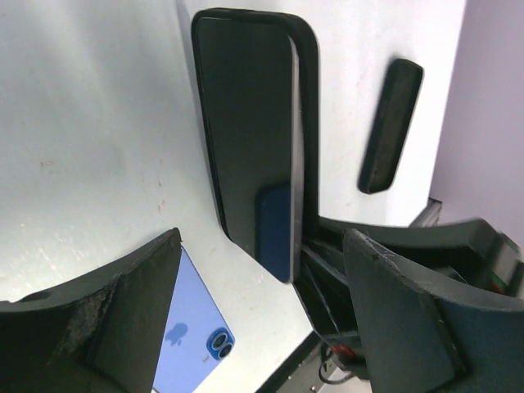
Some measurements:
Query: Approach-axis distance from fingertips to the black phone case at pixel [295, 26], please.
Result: 4.6cm.
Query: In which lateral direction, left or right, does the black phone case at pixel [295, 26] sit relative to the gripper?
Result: Right.
